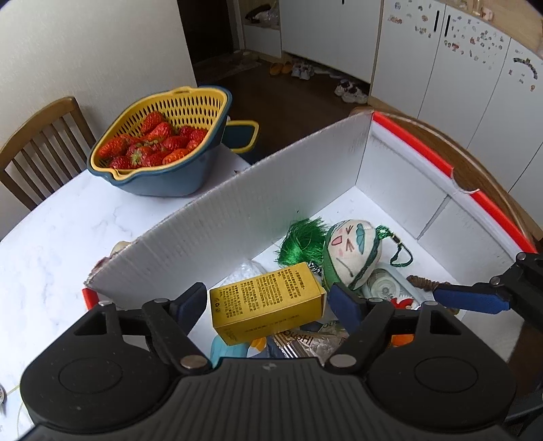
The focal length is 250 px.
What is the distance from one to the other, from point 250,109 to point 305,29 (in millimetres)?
875

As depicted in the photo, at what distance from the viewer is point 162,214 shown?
290 mm

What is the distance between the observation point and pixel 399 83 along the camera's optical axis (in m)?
1.327

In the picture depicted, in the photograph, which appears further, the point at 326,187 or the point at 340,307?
the point at 326,187

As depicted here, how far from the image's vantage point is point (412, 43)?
1.042 metres

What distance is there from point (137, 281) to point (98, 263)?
1.30 inches

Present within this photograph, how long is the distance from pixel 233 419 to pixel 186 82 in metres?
1.242

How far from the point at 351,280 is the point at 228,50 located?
3.027 m

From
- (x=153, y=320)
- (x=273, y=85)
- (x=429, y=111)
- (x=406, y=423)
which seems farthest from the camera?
(x=273, y=85)

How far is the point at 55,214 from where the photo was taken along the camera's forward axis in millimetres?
308

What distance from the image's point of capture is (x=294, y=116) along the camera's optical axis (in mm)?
1628

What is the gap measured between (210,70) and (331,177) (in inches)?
98.64

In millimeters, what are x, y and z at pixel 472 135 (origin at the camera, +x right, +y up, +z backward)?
(1235, 548, -1091)

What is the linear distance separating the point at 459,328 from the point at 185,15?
2.871 metres

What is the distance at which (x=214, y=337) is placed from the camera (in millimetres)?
195

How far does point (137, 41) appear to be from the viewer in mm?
707

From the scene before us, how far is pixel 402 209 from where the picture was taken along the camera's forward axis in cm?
24.3

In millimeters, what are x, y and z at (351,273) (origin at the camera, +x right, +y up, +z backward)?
(64, -36, -185)

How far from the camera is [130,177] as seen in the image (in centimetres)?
22.1

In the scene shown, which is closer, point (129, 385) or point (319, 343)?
point (129, 385)

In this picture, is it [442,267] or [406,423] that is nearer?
[406,423]

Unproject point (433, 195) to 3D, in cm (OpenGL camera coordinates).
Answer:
(15.0, 2.8, -19.6)

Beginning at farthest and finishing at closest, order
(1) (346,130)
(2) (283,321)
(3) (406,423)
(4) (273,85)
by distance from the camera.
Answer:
(4) (273,85), (1) (346,130), (2) (283,321), (3) (406,423)
